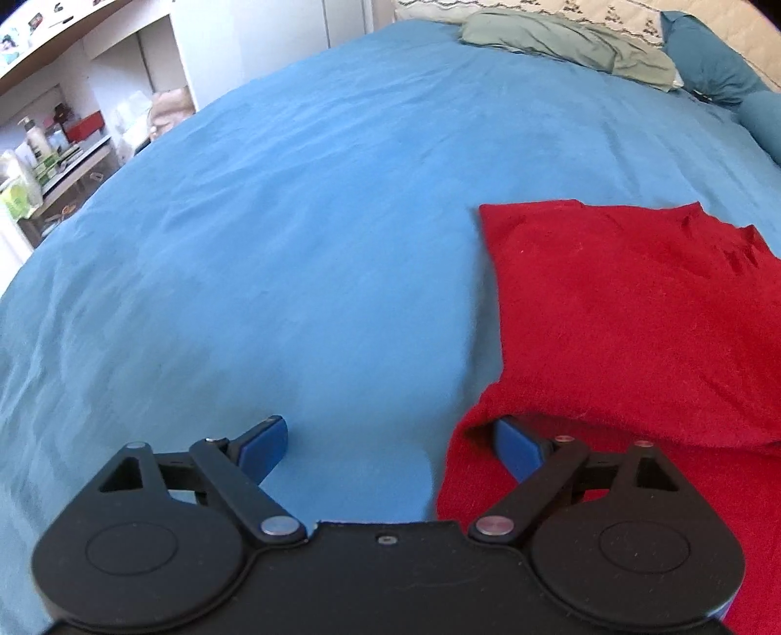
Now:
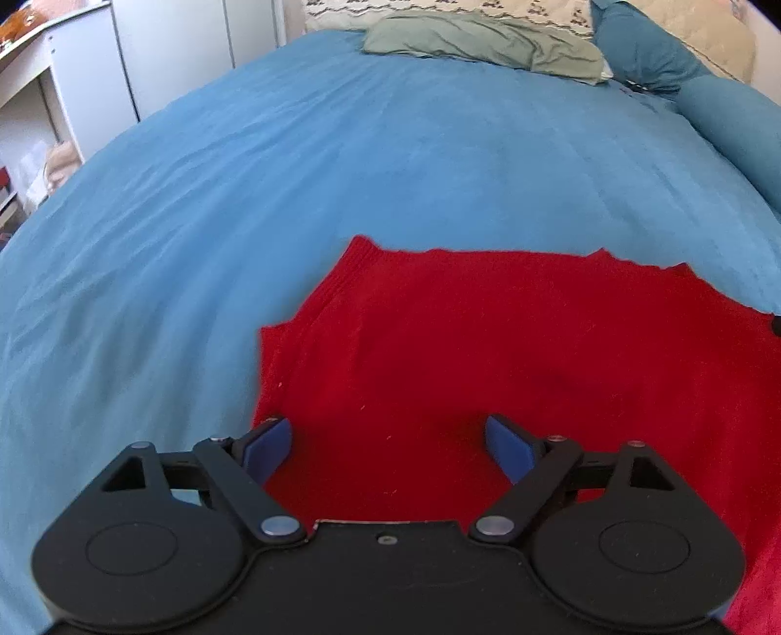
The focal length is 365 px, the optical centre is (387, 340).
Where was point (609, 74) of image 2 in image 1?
[680, 82]
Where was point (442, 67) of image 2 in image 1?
[536, 63]
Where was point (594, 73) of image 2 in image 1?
[667, 81]
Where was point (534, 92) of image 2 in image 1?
[619, 92]
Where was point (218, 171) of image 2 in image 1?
[376, 112]
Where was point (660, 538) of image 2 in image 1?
on the gripper
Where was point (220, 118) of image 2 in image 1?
[352, 79]
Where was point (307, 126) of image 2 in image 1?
[443, 92]
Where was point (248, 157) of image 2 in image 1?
[400, 107]
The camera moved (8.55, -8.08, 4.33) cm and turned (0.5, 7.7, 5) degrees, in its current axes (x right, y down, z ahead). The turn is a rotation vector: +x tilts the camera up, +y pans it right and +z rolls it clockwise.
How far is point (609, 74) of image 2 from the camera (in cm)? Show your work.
Match in image 1: (680, 82)
Lens distortion: too large to triangulate
Depth by eye ≈ 60.3 cm
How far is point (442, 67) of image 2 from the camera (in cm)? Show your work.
Match in image 1: (536, 63)
Lens distortion: too large to triangulate
Depth by eye ≈ 59.0 cm
